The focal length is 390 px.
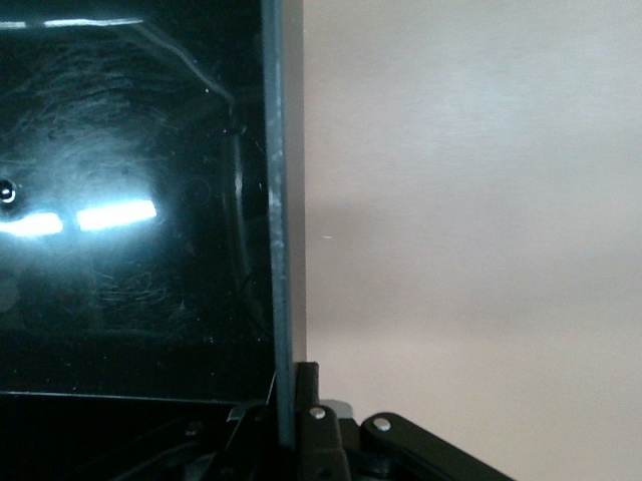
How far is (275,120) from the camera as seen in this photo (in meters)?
0.092

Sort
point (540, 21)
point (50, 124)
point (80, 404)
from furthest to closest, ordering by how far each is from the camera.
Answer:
point (540, 21) → point (80, 404) → point (50, 124)

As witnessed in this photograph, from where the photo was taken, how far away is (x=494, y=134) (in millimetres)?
275

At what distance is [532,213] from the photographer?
28.3 centimetres

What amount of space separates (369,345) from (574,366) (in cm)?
16.0

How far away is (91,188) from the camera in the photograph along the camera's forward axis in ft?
0.642

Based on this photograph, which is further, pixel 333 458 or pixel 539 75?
pixel 539 75

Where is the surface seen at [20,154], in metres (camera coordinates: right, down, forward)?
(-0.154, -0.044, 0.195)

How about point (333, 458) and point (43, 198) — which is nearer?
point (333, 458)

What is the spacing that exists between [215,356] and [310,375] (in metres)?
0.086

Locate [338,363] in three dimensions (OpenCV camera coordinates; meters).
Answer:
(0.012, 0.100, 0.318)

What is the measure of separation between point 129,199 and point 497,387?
29.8 centimetres

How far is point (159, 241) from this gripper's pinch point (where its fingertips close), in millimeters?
102

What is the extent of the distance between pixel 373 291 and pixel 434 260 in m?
0.053

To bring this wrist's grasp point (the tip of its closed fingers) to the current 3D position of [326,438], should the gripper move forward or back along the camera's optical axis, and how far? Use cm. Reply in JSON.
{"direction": "back", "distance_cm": 6.1}

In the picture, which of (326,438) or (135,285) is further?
(135,285)

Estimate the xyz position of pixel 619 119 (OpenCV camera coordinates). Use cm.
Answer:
(20.4, -8.5, 26.5)

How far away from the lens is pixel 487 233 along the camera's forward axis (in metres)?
0.288

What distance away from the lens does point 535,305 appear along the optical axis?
0.969ft

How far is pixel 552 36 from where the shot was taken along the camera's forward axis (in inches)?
10.22

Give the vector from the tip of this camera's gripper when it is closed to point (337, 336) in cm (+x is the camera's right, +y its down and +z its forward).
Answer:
(2.2, 1.6, 15.0)

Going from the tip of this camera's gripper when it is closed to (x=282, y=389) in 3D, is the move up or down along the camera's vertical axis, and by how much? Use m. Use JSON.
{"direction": "up", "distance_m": 0.018}

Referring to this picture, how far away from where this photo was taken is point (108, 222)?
0.199 meters

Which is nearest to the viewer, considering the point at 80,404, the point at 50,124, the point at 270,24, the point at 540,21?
the point at 270,24

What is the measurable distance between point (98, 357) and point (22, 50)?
0.526 feet

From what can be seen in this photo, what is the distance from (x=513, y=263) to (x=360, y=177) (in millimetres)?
131

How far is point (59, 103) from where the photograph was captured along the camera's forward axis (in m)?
0.188
